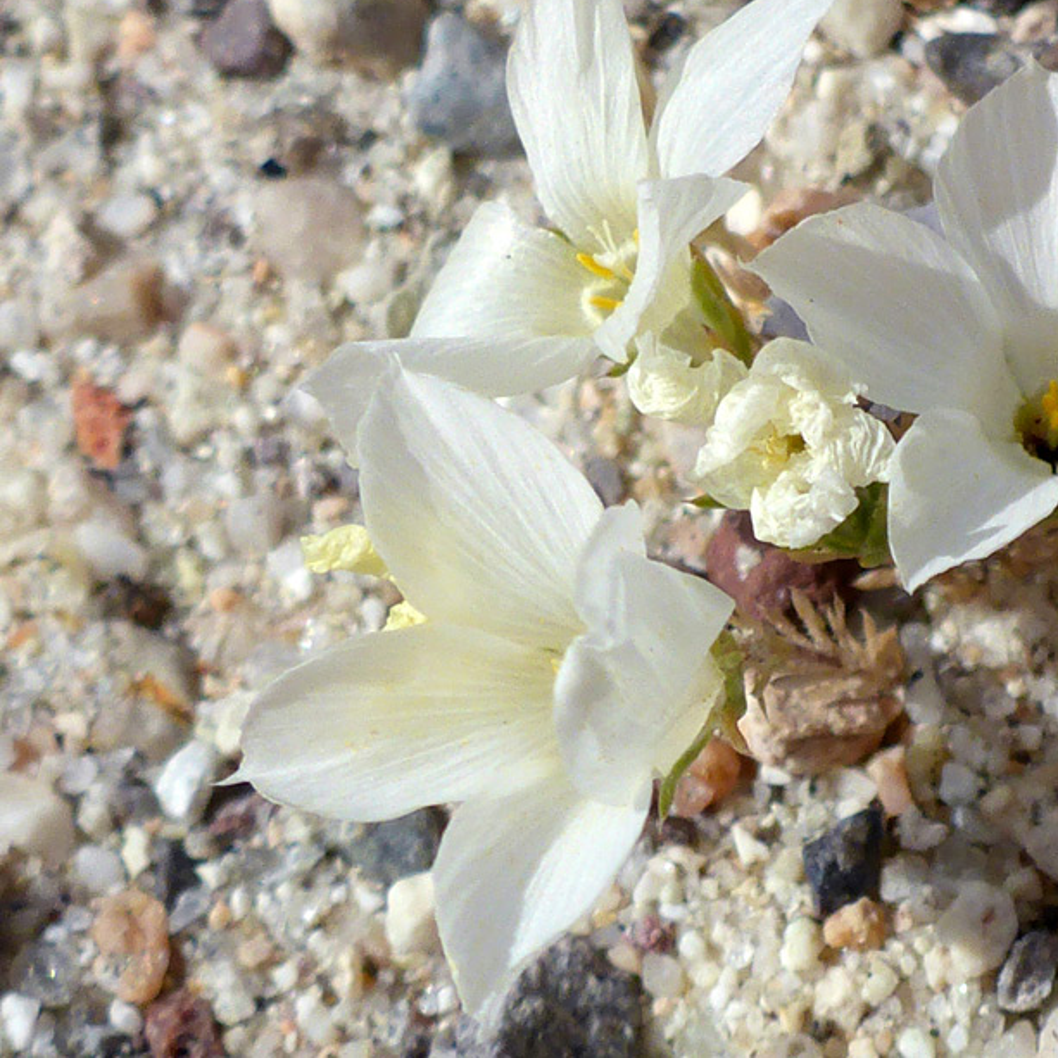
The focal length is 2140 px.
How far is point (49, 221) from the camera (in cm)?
10.9
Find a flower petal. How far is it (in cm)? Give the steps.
Pixel: (403, 722)
Endpoints: (244, 749), (547, 698)
Span in the image = √((547 - 244)² + (749 - 698)²) = 307 px
Real span ≈ 1.0 cm
Depth = focal length × real span / span in the image = 2140 × 1.0 / 307 = 7.0 cm
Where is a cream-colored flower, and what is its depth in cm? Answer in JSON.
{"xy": [793, 446], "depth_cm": 7.2}
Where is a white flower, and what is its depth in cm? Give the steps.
Pixel: (497, 677)
Endpoints: (487, 403), (497, 988)
Span in the image = √((497 - 487)² + (988 - 403)²) = 585 px
Real span ≈ 1.9 cm
Depth = focal length × real span / span in the image = 2140 × 1.9 / 585 = 7.0 cm
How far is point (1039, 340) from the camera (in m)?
0.077
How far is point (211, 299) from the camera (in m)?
0.105
